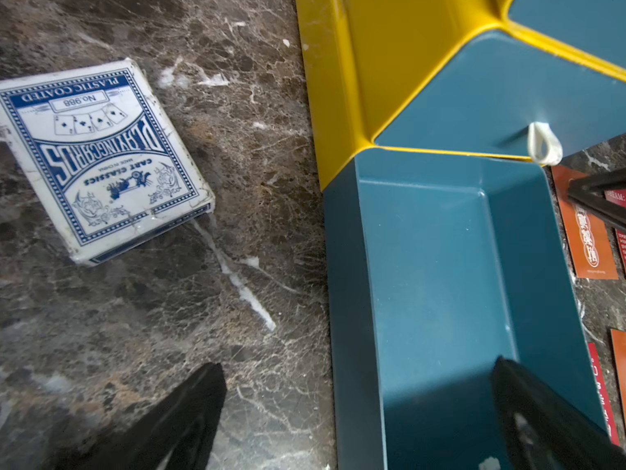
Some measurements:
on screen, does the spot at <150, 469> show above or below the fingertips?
below
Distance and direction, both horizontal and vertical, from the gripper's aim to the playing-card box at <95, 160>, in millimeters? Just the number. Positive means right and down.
-132, -48
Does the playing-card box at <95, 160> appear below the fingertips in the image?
no
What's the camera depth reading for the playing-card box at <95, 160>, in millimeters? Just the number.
141
